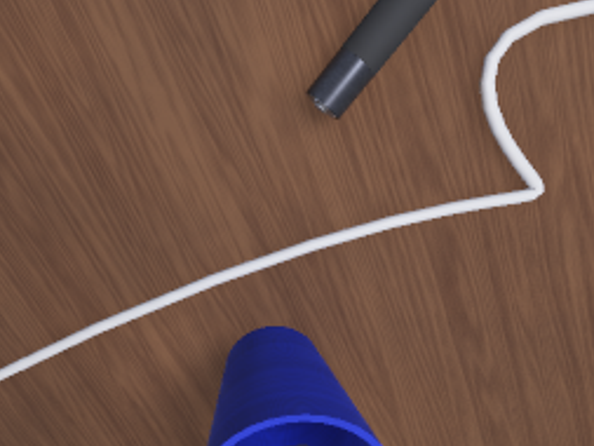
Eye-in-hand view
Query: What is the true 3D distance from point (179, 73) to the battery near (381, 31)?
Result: 83 mm.
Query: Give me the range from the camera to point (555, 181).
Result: 234 mm.
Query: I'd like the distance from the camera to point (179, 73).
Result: 190 mm.
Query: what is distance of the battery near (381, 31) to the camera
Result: 183 mm.
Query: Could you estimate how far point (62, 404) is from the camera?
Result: 222 mm.
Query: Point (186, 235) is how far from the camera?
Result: 209 mm.
